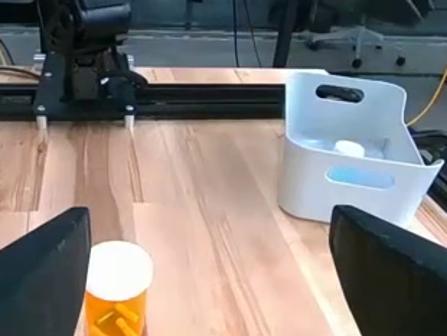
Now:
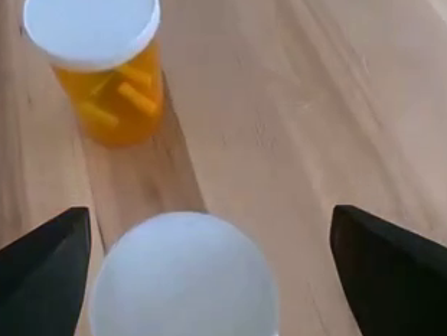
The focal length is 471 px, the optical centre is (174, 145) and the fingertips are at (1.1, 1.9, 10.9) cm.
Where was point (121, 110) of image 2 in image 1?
[115, 334]
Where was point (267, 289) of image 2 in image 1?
out of view
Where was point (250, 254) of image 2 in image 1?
out of view
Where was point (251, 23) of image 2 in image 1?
[206, 297]
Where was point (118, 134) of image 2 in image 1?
out of view
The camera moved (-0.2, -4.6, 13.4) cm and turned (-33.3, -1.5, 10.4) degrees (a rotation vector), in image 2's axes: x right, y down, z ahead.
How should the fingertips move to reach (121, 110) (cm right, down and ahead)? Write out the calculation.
Same point in image 1: (115, 334)
Lens distortion: small
Corrected for the turn = (115, 334) rotated by (33.3, 1.5, -10.4) degrees = (139, 57)
Parallax in y = 57 − 110 = -53 px
Pixels from centre = 57 − 145 = -88 px
Depth = (focal length × move down − pixels from centre × move ahead) ÷ parallax = (471 × (-4.6) − (-88) × 13.4) ÷ (-53) = (-2166.6 − (-1179.2)) ÷ (-53) = -987.4 ÷ (-53) = 18.6 cm
Right of the camera = (x − centre x) × depth ÷ focal length = (121 − 174) × 18.6 ÷ 471 = -2.1 cm
Down from the camera = (y − centre y) × depth ÷ focal length = (110 − 145) × 18.6 ÷ 471 = -1.4 cm
Offset = (right, down, depth) − fingertips = (-2.1, -1.4, 18.6) − (1.1, 1.9, 10.9) = (-3.2, -3.3, 7.7) cm
Between the fingers? no
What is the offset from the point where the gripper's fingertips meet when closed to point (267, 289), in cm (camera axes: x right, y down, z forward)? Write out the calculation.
Same point in image 1: out of view, so can't triangulate
Estimated depth ≈ 10.9 cm
Right of the camera = (x − centre x) × depth ÷ focal length = (267 − 174) × 10.9 ÷ 471 = 2.2 cm
Down from the camera = (y − centre y) × depth ÷ focal length = (289 − 145) × 10.9 ÷ 471 = 3.3 cm
Offset = (right, down, depth) − fingertips = (2.2, 3.3, 10.9) − (1.1, 1.9, 10.9) = (1.1, 1.4, 0.0) cm
Between the fingers? maybe
